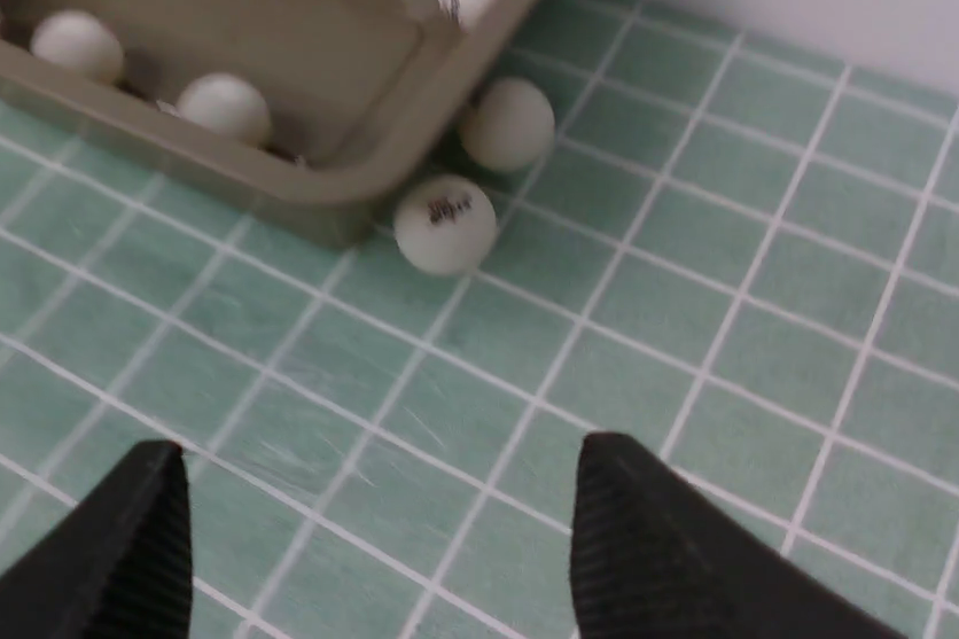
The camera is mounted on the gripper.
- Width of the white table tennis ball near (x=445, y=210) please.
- 1.2 in
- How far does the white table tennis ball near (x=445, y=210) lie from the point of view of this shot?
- 11.7 in
